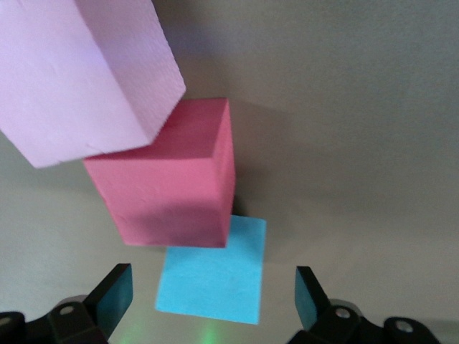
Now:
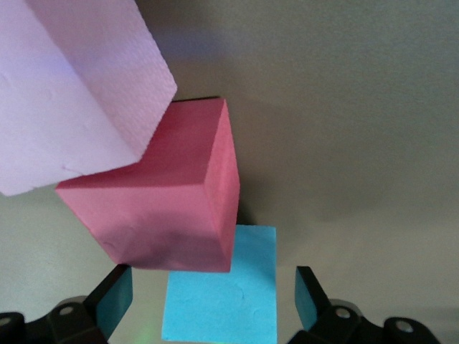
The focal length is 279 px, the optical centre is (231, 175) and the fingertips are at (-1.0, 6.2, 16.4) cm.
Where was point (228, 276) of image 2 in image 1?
[219, 258]
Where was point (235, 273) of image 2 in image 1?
[225, 257]
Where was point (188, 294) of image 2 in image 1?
[182, 272]
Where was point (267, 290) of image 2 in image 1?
[252, 275]
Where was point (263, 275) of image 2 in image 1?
[250, 261]
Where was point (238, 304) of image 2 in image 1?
[225, 285]
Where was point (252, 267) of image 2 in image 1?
[240, 253]
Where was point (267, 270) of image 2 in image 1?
[254, 257]
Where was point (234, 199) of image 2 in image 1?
[231, 187]
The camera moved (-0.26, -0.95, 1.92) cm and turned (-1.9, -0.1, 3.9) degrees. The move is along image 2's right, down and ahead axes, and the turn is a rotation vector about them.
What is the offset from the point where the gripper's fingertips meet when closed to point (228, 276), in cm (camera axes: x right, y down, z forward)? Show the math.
In image 1: (219, 258)
Lens distortion: small
With the camera's turn undone = (219, 258) rotated by (1.9, 0.1, -3.9) degrees = (225, 249)
Parallax in y = 249 − 276 = -27 px
Pixels from centre = 249 − 175 = 74 px
Depth = (focal length × move down − pixels from centre × move ahead) / parallax = (279 × (-0.95) − 74 × 1.92) / (-27) = (-265.05 − 142.08) / (-27) = -407.13 / (-27) = 15.1 cm
Right of the camera = (x − centre x) × depth / focal length = (228 − 231) × 15.1 / 279 = -0.2 cm
Down from the camera = (y − centre y) × depth / focal length = (276 − 175) × 15.1 / 279 = 5.5 cm
Offset = (right, down, depth) − fingertips = (-0.2, 5.5, 15.1) − (-1.0, 6.2, 16.4) = (0.8, -0.7, -1.3) cm
Between the fingers? yes
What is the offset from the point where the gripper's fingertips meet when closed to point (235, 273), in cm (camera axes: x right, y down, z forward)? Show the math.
In image 1: (225, 257)
Lens distortion: small
With the camera's turn undone = (225, 257) rotated by (1.9, 0.1, -3.9) degrees = (231, 247)
Parallax in y = 247 − 273 = -26 px
Pixels from centre = 247 − 175 = 72 px
Depth = (focal length × move down − pixels from centre × move ahead) / parallax = (279 × (-0.95) − 72 × 1.92) / (-26) = (-265.05 − 138.24) / (-26) = -403.29 / (-26) = 15.5 cm
Right of the camera = (x − centre x) × depth / focal length = (235 − 231) × 15.5 / 279 = 0.2 cm
Down from the camera = (y − centre y) × depth / focal length = (273 − 175) × 15.5 / 279 = 5.4 cm
Offset = (right, down, depth) − fingertips = (0.2, 5.4, 15.5) − (-1.0, 6.2, 16.4) = (1.2, -0.8, -0.9) cm
Between the fingers? yes
